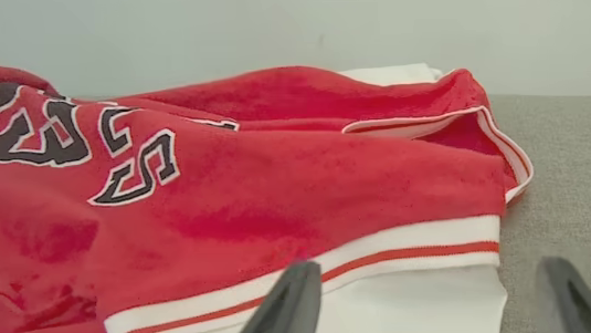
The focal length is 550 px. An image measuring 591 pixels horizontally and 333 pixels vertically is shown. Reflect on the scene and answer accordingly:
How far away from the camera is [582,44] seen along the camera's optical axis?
21.52 inches

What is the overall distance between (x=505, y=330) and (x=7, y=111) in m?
0.312

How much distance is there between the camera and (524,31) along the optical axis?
562 mm

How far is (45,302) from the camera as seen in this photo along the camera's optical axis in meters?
0.247

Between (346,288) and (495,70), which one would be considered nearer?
(346,288)

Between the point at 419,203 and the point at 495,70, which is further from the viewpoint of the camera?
the point at 495,70

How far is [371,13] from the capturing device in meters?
0.607

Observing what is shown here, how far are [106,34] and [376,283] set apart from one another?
1.947ft

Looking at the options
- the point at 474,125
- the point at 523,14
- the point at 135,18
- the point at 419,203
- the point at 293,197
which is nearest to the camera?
the point at 419,203

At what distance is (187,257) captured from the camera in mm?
242

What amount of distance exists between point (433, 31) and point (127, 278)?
1.516 feet

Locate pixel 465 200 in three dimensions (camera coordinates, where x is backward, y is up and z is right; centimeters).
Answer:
(-18.2, -1.1, 5.8)

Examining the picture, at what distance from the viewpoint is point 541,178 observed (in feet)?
0.952

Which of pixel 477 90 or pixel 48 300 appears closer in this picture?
pixel 48 300

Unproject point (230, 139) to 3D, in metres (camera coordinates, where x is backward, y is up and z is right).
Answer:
(-0.245, 0.011, -0.026)

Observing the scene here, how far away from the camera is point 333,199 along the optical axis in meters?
0.213

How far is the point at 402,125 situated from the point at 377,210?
0.409ft

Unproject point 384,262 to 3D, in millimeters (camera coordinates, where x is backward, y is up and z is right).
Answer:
(-200, -36, 32)

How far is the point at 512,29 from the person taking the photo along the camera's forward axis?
0.565m

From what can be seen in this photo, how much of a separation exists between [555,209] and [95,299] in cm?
21.4

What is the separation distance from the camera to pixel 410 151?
202 mm

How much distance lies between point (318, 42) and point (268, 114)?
29.9cm

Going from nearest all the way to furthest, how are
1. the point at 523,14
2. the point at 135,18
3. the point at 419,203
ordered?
the point at 419,203
the point at 523,14
the point at 135,18
